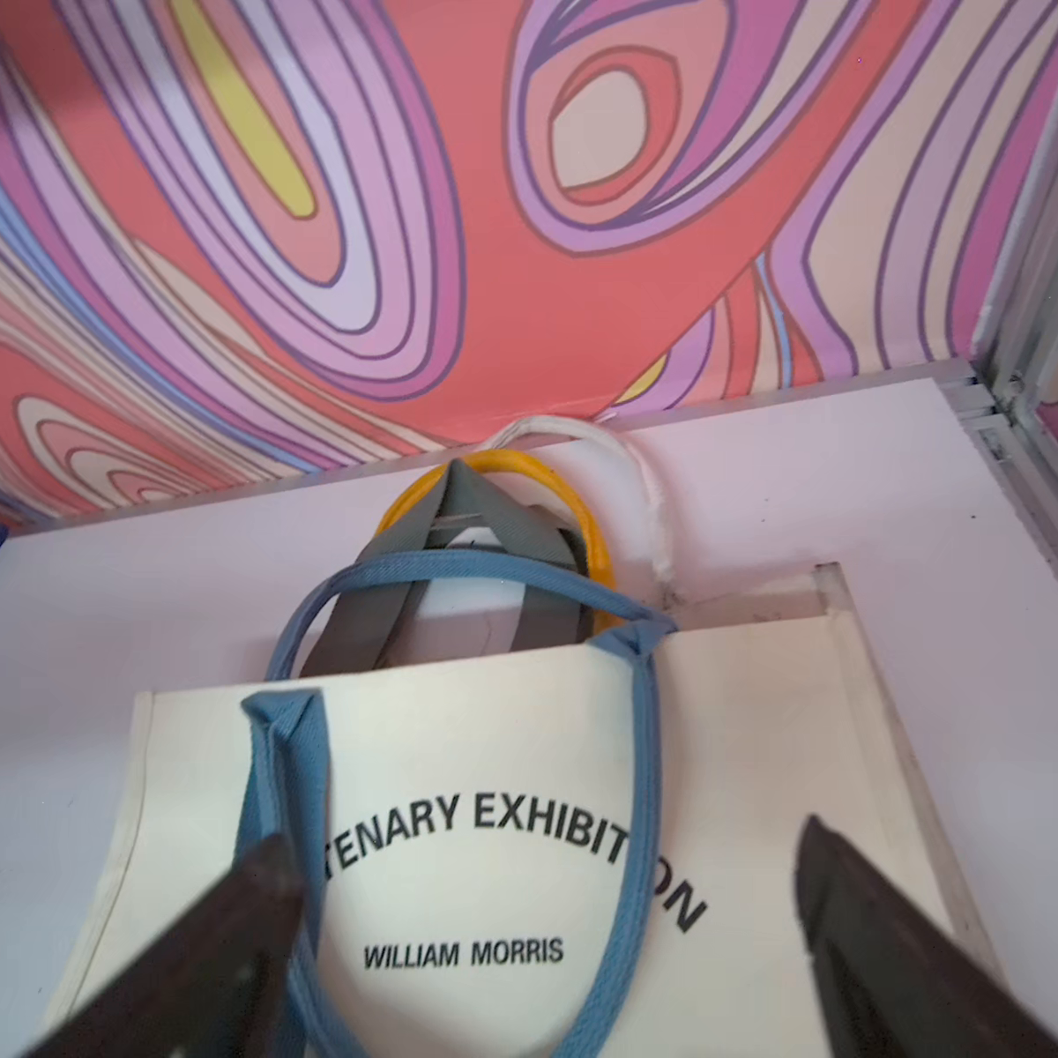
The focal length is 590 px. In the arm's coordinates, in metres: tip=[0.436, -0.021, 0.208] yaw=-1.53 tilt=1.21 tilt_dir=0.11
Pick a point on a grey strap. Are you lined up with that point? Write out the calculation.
Grey strap: pixel (461, 512)
Where the gripper would land if it went straight down: (644, 997)
Error right in the picture ≈ -0.097 m
Error up in the picture ≈ 0.241 m
Picture right, in the arm's axes = (cos(yaw), sin(yaw)) = (cos(-1.53), sin(-1.53)) = (0.041, -0.999)
Picture up, in the arm's axes = (-sin(yaw), cos(yaw)) = (0.999, 0.041)
Move = error right × picture right + error up × picture up = -0.097 × (0.041, -0.999) + 0.241 × (0.999, 0.041) = (0.237, 0.107) m
New position = tip + move = (0.436, -0.021) + (0.237, 0.107) = (0.673, 0.086) m
Distance to move = √(0.237² + 0.107²) = 0.260 m
Lined up (within 0.02 m)? 0.260 ≥ 0.02, so no
